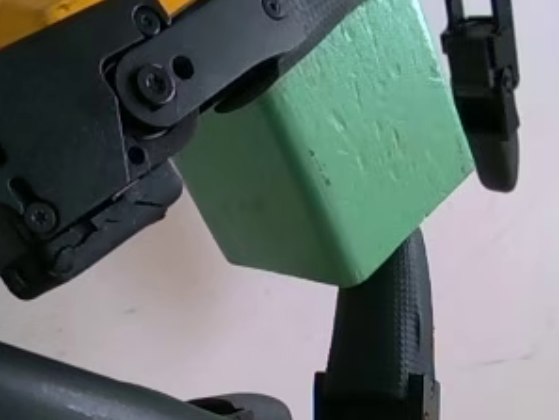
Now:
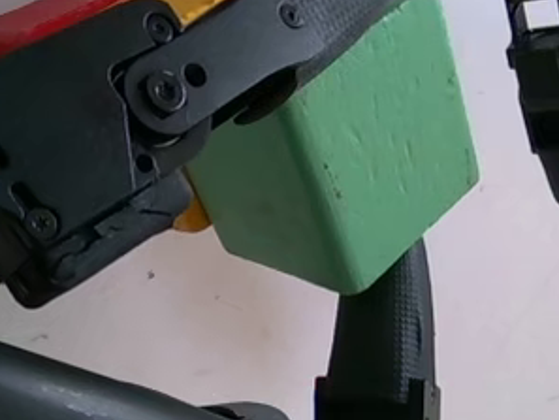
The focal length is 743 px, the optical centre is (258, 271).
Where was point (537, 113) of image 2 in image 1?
[466, 98]
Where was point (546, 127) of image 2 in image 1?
[474, 112]
